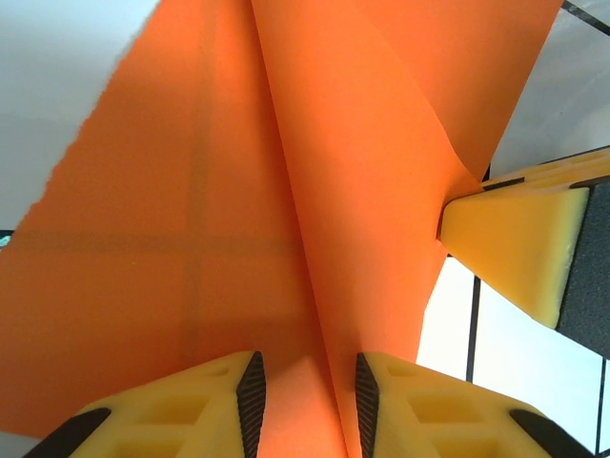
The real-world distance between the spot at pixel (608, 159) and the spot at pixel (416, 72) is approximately 5.6 cm.
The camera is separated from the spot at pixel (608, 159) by 9.8 cm.
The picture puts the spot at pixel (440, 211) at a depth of 11.3 cm.
